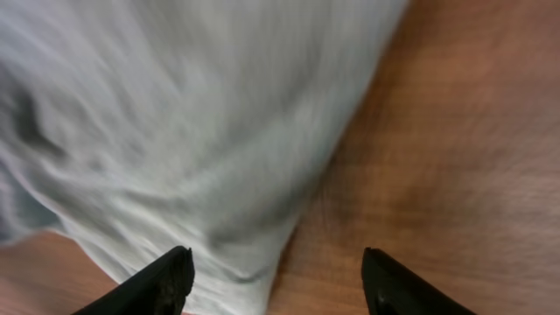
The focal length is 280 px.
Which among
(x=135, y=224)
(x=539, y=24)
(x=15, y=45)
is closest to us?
(x=539, y=24)

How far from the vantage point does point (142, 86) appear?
0.351 ft

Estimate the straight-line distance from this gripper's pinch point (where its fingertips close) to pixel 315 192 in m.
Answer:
0.028

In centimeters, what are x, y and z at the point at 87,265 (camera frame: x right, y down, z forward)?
(-13.5, 7.8, 20.0)

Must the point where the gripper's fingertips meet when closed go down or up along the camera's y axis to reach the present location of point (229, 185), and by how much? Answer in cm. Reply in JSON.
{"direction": "up", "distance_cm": 2.3}

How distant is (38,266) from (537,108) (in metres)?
0.323

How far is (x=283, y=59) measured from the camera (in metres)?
0.085

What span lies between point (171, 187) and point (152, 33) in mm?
66

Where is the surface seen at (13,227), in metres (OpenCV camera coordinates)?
(-0.195, 0.052, 0.208)

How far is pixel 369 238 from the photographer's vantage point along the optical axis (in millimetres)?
108

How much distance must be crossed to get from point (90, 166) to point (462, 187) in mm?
161

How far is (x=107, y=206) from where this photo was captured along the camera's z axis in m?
0.155

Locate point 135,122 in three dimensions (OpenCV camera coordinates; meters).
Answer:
(-0.059, -0.014, 0.117)

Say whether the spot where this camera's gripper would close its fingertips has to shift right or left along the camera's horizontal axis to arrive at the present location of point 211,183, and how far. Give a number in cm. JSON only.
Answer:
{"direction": "left", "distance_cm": 2.8}

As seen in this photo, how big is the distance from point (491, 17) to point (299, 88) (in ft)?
0.164

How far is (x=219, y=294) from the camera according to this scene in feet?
0.533

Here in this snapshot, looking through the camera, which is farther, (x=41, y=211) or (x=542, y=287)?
(x=41, y=211)

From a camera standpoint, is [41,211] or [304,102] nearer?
[304,102]

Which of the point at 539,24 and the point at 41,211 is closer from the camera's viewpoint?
the point at 539,24

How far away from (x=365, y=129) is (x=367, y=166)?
0.044 feet

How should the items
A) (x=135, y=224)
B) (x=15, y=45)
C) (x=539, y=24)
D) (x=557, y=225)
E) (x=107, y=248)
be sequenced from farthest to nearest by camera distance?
1. (x=107, y=248)
2. (x=135, y=224)
3. (x=15, y=45)
4. (x=557, y=225)
5. (x=539, y=24)

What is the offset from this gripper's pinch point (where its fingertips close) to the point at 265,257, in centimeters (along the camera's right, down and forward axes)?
(-0.5, 1.3, 3.8)

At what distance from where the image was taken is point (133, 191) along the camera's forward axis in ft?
0.461

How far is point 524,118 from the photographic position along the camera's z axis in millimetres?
73

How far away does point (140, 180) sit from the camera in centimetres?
13.5

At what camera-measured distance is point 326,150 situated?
0.096 m

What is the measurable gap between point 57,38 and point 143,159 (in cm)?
5.6
